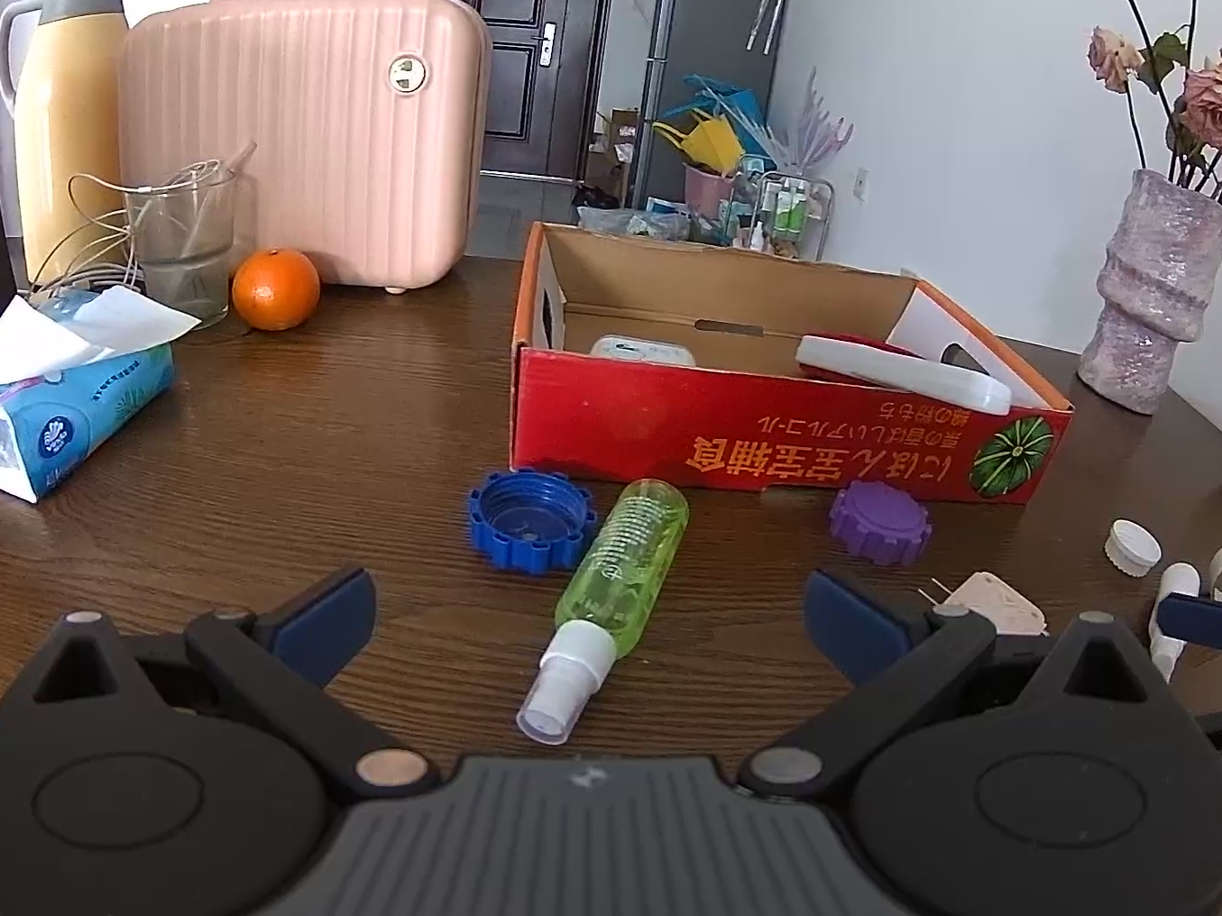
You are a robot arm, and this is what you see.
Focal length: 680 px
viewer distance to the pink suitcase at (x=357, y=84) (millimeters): 416
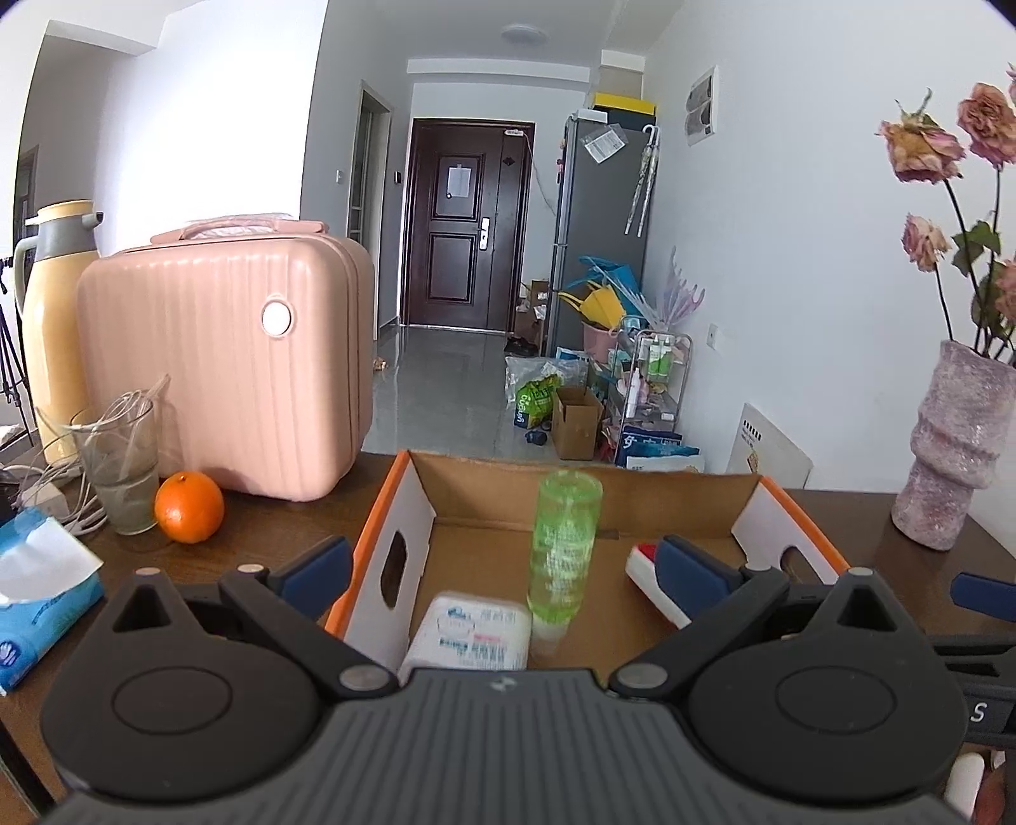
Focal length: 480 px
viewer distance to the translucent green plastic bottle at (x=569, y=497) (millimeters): 225
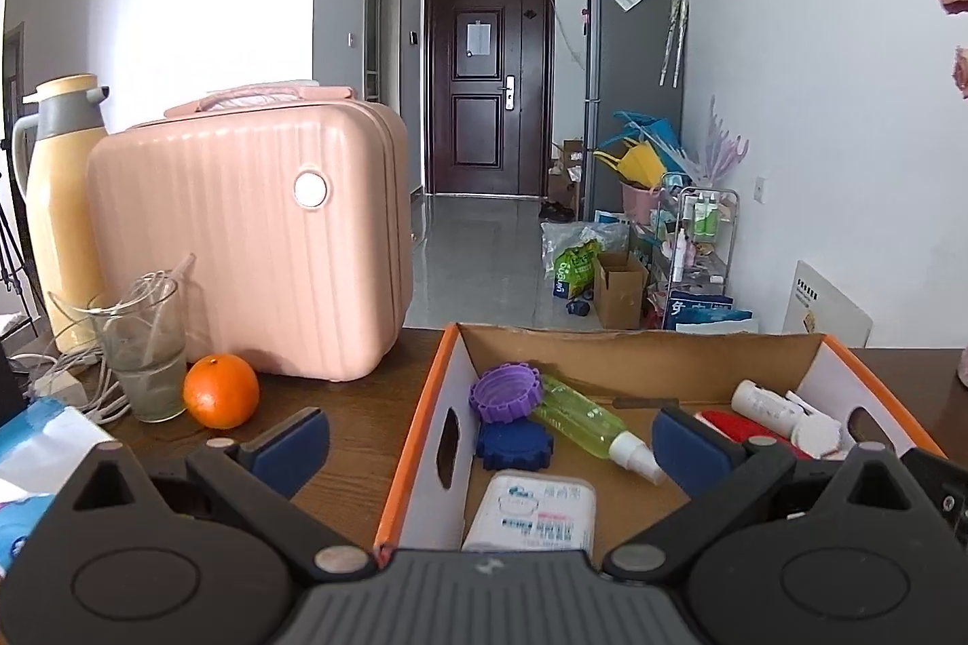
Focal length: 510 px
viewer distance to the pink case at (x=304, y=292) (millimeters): 379
